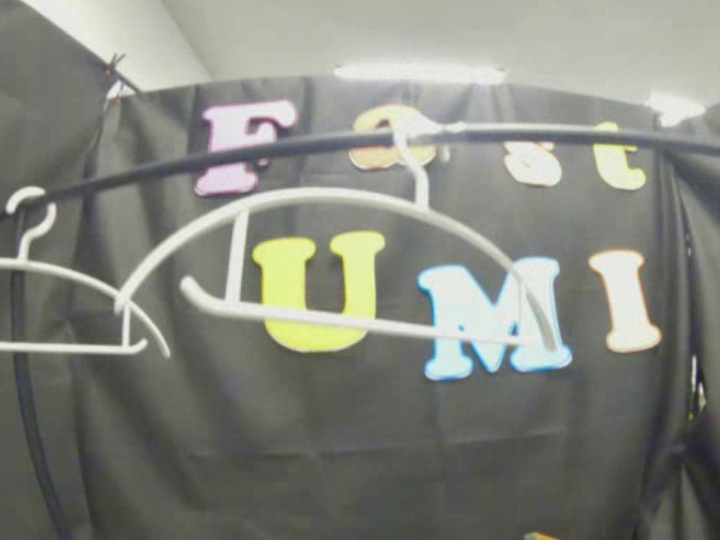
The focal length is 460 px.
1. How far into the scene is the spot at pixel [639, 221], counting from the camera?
111.2 cm
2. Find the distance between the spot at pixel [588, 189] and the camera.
113.4 cm
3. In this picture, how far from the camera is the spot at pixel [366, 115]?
116.2 cm
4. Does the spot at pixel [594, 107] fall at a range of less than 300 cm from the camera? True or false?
true
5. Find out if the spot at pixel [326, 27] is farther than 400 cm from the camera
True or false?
false
